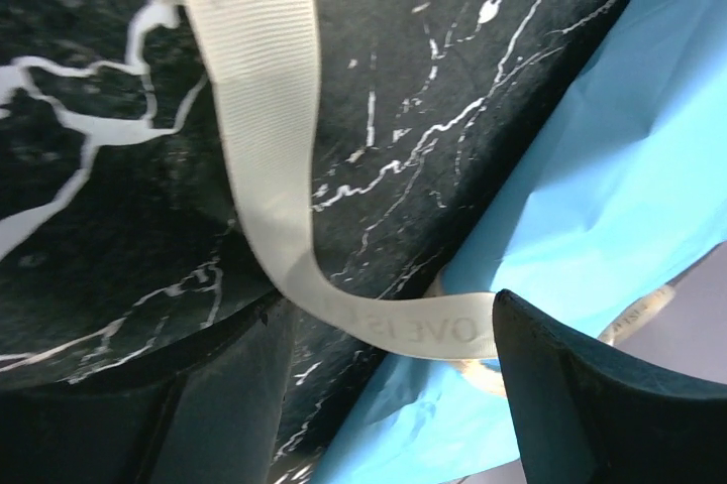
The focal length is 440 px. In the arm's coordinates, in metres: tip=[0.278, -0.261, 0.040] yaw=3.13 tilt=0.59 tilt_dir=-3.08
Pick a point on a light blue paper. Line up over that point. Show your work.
Light blue paper: at (703, 85)
Spot straight below the gripper: (358, 254)
Gap right in the image ≈ 0.099 m
Gap up in the image ≈ 0.058 m
Image right, in the arm's axes = (cos(yaw), sin(yaw)) = (cos(3.13), sin(3.13)) = (-1.000, 0.012)
Image up, in the arm's axes = (-sin(yaw), cos(yaw)) = (-0.012, -1.000)
Move = gap right · image right + gap up · image up = 0.099 · (-1.000, 0.012) + 0.058 · (-0.012, -1.000) = (-0.100, -0.057) m
Target = tip + move = (0.278, -0.261) + (-0.100, -0.057) = (0.178, -0.318) m
Distance to move = √((-0.100)² + (-0.057)²) = 0.115 m
Lined up already (within 0.02 m)? 0.115 ≥ 0.02, so no
